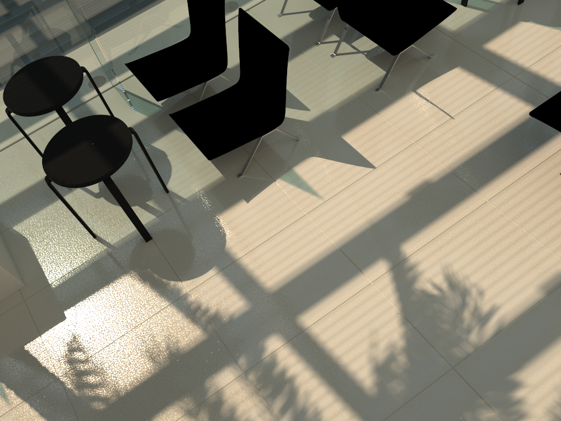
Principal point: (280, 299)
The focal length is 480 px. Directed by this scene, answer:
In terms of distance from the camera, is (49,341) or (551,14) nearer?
(49,341)

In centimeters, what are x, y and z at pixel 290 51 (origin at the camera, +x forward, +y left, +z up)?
(483, -10, 251)

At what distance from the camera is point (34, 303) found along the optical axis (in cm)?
388

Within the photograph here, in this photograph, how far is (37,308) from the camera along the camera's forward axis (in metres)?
3.86

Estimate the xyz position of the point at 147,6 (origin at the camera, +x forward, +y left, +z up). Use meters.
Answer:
(4.63, 1.29, 2.84)

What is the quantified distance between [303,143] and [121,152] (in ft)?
5.25

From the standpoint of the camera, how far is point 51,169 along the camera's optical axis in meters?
3.44

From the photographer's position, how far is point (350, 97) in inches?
173

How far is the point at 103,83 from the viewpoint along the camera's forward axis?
16.1ft

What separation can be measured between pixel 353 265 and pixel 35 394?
254cm

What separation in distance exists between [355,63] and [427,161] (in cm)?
140

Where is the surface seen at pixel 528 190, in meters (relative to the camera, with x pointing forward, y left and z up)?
(3.66, -1.90, 0.83)

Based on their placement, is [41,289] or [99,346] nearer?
[99,346]

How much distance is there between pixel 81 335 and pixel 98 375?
384mm

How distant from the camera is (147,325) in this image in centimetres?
363

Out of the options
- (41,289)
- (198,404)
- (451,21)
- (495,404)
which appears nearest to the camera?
(495,404)

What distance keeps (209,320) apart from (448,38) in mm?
3549

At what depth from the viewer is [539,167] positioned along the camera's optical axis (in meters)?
3.73

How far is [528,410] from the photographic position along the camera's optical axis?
294 cm

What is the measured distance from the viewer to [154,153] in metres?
4.46

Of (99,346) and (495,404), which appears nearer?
(495,404)

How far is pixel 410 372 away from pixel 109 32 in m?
4.20

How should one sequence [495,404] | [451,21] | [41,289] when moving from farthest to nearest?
[451,21]
[41,289]
[495,404]
